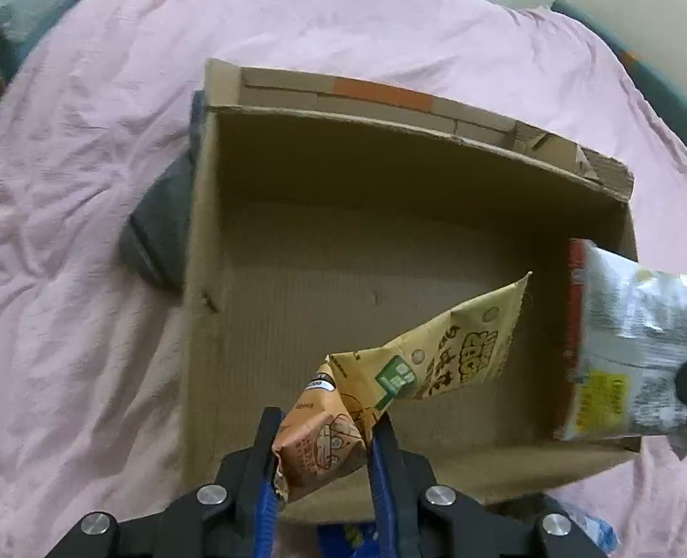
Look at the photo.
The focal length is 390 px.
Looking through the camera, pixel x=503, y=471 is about 18.6 cm away.
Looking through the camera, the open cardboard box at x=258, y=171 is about 22.2 cm away.
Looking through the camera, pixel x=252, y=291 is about 24.9 cm away.
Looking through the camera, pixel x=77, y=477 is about 17.5 cm away.
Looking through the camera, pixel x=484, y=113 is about 36.0 cm away.
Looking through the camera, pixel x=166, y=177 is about 28.2 cm away.
